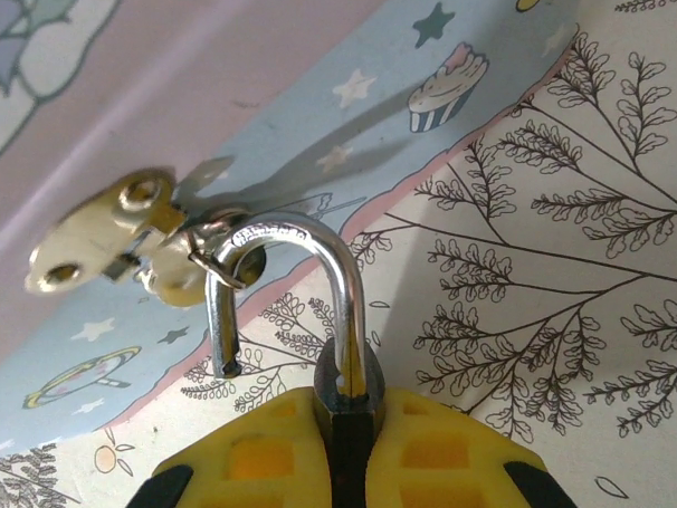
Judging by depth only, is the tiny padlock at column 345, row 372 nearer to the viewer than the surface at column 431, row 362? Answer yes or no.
yes
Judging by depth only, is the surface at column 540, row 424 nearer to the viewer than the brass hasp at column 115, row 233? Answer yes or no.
no
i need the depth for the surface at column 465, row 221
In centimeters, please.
10.1 cm
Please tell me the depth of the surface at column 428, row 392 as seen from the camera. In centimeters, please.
9.9 cm
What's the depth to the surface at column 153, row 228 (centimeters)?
6.5 cm
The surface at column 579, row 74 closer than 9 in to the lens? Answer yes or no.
yes
